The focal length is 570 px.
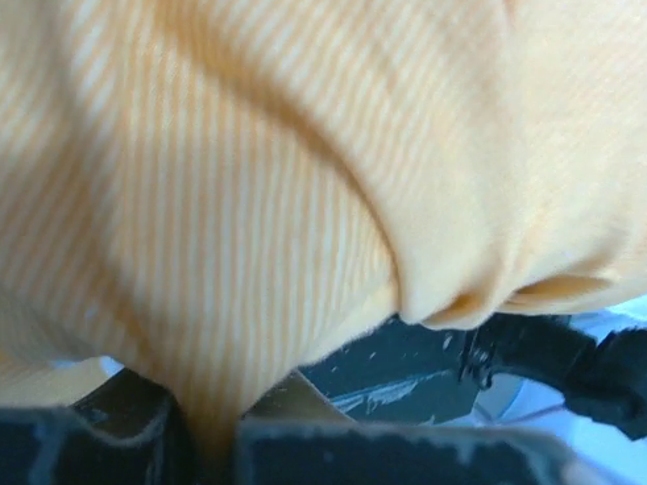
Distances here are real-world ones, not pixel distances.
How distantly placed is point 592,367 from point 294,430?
562 mm

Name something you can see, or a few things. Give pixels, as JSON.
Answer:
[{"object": "pillowcase", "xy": [219, 249]}]

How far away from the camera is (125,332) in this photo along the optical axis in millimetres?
96

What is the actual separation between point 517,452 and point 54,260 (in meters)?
0.09

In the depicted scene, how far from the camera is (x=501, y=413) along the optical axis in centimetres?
65.0

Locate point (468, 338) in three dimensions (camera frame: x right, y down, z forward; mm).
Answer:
(129, 87, 540)

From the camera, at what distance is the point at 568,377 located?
1.801 ft

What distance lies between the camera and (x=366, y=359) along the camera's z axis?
451 millimetres

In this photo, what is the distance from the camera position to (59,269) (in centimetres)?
9.7

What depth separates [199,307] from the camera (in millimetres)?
95

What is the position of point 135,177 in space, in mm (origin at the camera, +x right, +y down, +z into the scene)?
(-33, -11, 95)

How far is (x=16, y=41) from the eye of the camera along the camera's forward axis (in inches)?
3.77

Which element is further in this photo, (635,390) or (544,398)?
(544,398)

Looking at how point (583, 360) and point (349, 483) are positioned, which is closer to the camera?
point (349, 483)

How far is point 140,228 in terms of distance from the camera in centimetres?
9.5

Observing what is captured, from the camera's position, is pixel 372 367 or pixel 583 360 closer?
pixel 372 367

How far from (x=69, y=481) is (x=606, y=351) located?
57.1 centimetres
